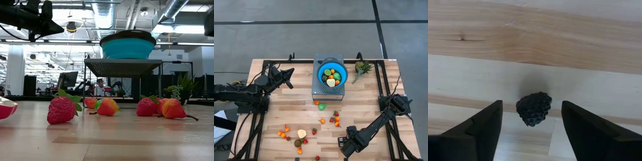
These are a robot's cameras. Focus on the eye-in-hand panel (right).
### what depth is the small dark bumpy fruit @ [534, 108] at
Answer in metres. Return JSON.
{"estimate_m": 0.102}

